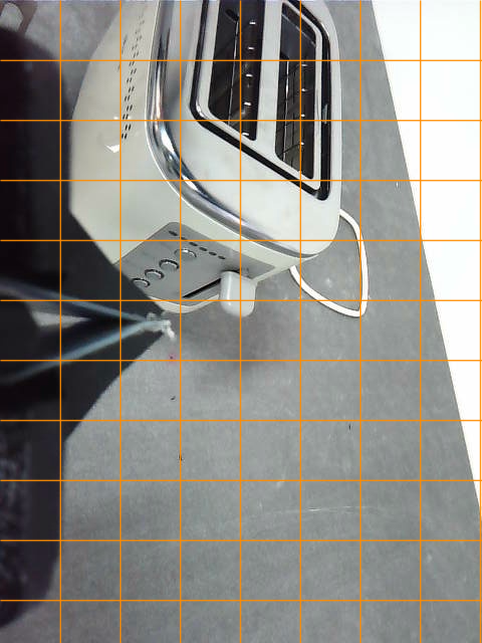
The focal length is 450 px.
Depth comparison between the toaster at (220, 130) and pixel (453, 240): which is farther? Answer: pixel (453, 240)
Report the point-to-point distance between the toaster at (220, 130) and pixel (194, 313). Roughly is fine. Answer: about 8 in
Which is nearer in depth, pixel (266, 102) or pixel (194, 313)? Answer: pixel (266, 102)
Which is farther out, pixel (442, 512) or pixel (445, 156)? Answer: pixel (445, 156)
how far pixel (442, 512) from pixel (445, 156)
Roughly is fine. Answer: about 22 in
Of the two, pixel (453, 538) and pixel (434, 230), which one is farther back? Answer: pixel (434, 230)
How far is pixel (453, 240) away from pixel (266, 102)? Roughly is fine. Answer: about 22 in
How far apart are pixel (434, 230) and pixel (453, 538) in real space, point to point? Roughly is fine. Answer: about 19 in
